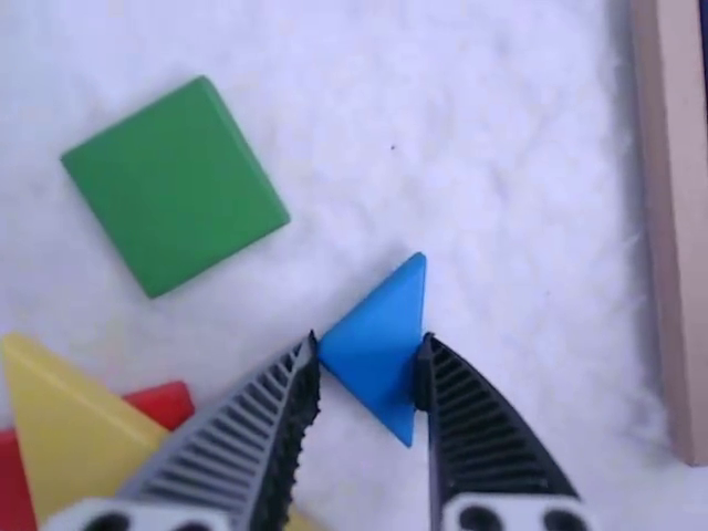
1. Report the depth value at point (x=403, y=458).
12.8cm.
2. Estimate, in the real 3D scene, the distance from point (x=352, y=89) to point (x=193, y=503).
9.0cm.
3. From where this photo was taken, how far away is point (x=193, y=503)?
7.7cm.
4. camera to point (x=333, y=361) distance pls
11.4cm.
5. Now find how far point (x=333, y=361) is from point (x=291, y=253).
2.8cm.
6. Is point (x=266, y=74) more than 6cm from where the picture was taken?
Yes.
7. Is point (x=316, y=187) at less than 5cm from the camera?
No.
